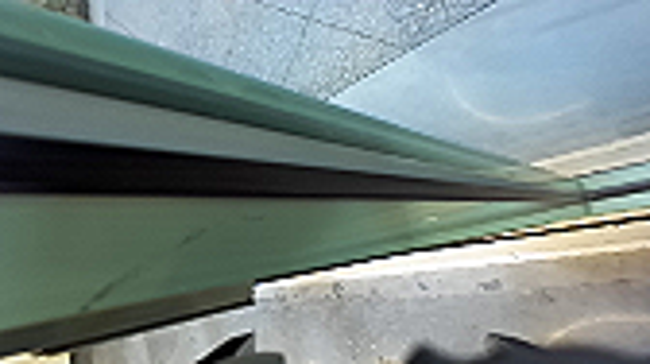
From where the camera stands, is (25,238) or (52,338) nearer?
(25,238)

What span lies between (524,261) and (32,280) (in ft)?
3.042

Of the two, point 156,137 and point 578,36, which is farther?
point 578,36

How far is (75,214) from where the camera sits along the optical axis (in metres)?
0.109

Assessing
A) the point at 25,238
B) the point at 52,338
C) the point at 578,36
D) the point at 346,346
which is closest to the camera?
the point at 25,238

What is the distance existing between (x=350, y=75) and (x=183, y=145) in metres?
1.141

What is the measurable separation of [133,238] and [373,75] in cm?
112.2

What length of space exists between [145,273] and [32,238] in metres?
0.038

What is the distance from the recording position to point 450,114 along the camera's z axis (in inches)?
38.85

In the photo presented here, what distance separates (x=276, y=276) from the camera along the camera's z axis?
0.175 m

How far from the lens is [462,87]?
0.973m

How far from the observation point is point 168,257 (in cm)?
13.6

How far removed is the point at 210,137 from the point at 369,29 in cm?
116.9

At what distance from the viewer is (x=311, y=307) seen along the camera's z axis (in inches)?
48.64

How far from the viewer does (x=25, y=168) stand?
9.5 cm

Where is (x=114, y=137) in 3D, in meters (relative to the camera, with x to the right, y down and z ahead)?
(-0.069, -0.015, 0.114)

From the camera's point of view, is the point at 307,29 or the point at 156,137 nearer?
the point at 156,137

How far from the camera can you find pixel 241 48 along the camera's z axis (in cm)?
148.1

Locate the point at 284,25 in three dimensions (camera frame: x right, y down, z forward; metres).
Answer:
(-0.159, -0.625, 1.392)

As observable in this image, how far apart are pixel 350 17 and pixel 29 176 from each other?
1.288 m

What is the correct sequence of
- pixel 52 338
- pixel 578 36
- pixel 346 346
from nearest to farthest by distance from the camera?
pixel 52 338 → pixel 578 36 → pixel 346 346

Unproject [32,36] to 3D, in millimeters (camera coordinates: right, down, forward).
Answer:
(-95, -47, 113)

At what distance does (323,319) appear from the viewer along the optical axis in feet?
3.935
